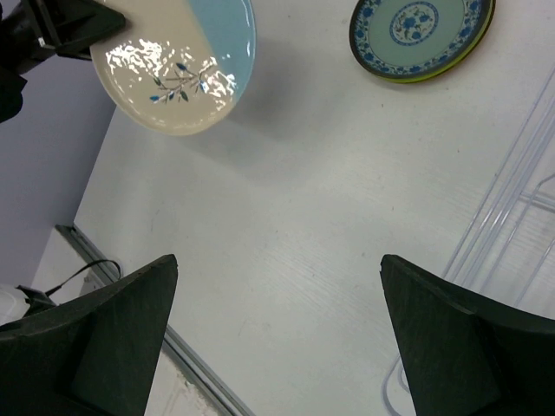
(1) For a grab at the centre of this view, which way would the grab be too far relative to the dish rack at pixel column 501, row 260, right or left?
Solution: left
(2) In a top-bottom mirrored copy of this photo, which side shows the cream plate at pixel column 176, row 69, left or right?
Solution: left
